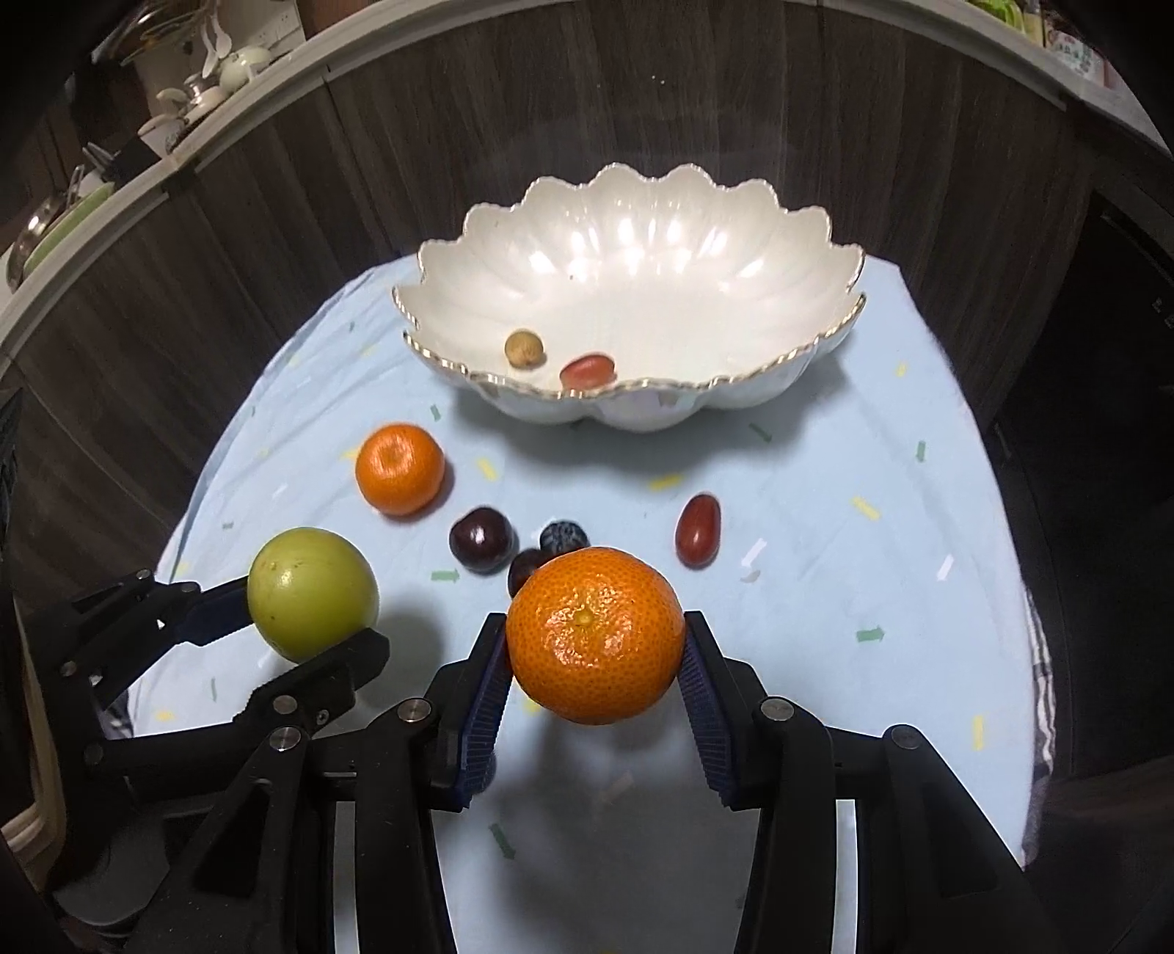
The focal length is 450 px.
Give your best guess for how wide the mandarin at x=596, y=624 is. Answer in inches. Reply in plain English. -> The mandarin at x=596, y=624 has a width of 1.7 inches.
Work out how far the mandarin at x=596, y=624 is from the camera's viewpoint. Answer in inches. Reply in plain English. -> The depth of the mandarin at x=596, y=624 is 3.8 inches.
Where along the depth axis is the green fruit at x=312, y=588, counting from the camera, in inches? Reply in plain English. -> Seen from the camera, the green fruit at x=312, y=588 lies at a depth of 4.6 inches.
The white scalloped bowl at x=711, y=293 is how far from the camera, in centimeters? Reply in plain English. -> The depth of the white scalloped bowl at x=711, y=293 is 29.1 centimeters.
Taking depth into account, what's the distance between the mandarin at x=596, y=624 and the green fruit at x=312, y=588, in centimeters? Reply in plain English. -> The real-world distance between the mandarin at x=596, y=624 and the green fruit at x=312, y=588 is approximately 8.7 centimeters.
